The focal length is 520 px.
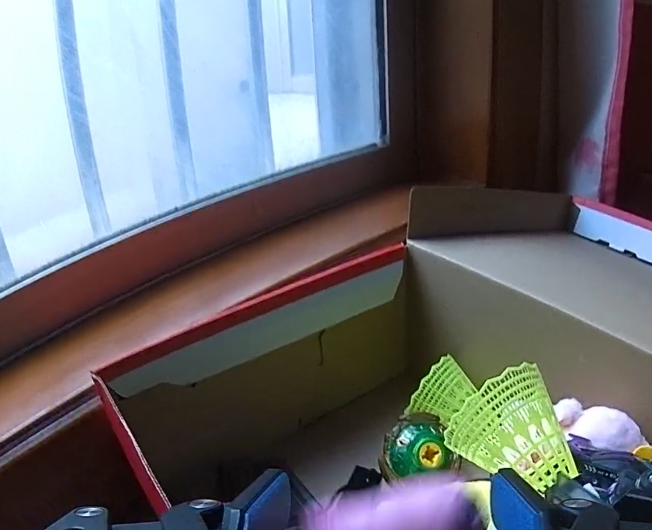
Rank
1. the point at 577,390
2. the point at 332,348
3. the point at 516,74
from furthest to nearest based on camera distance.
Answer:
the point at 516,74, the point at 332,348, the point at 577,390

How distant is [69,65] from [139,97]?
9.2cm

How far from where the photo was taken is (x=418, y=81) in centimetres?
58.6

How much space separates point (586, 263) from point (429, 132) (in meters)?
0.282

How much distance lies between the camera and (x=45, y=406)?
0.952ft

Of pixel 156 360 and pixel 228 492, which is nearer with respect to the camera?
pixel 156 360

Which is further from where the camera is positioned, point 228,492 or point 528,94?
point 528,94

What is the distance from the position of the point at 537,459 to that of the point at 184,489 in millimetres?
235

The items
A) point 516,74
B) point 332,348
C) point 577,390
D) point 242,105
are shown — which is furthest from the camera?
point 242,105

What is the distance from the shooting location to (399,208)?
20.97 inches

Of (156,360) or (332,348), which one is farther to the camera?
(332,348)

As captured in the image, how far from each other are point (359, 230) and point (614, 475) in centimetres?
32.8

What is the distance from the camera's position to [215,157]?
614 millimetres

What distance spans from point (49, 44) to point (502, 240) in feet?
1.553

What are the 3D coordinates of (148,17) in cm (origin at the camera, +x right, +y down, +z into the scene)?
(-19.7, -27.4, 50.0)

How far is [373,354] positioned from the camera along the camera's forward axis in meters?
0.400

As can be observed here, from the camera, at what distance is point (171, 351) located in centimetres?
30.0

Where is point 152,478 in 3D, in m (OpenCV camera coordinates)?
(-0.075, 0.086, 0.198)

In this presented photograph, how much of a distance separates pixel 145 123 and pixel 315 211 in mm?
216

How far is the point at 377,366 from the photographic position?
407 millimetres

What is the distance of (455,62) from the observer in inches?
21.74

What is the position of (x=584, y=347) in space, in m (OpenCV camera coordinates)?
(0.150, 0.045, 0.276)

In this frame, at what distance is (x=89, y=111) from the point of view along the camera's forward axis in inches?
19.24
